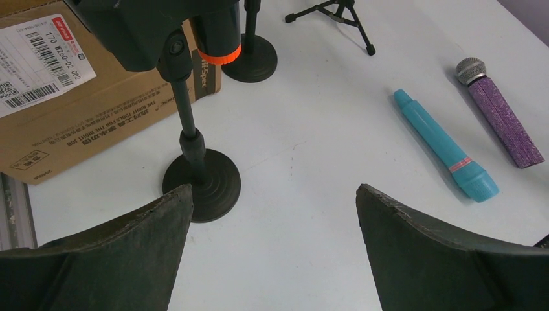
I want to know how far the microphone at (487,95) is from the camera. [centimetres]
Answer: Roughly 53.3 cm from the viewpoint.
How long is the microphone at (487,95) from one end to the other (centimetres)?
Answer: 23.5 cm.
